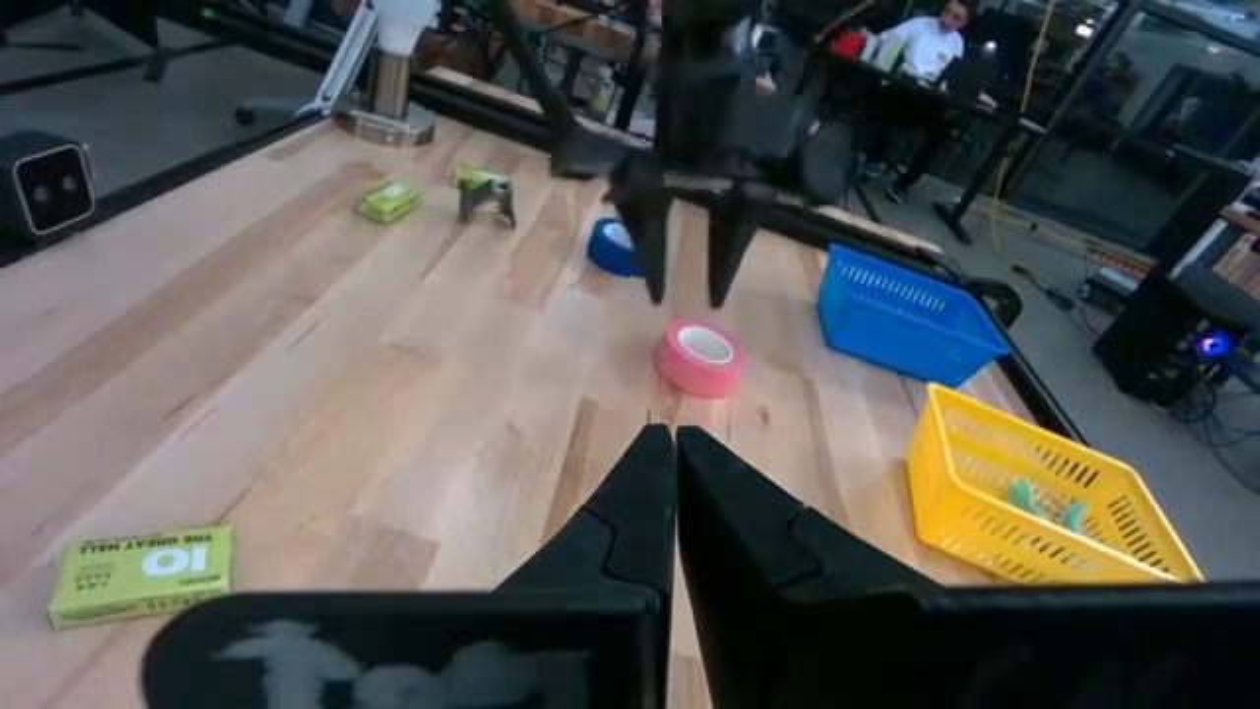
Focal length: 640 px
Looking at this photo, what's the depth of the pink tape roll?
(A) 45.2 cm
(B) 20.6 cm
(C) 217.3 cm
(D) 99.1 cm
(A) 45.2 cm
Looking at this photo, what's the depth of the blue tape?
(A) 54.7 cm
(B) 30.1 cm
(A) 54.7 cm
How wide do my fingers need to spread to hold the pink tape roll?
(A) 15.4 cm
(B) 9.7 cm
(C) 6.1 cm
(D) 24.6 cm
(C) 6.1 cm
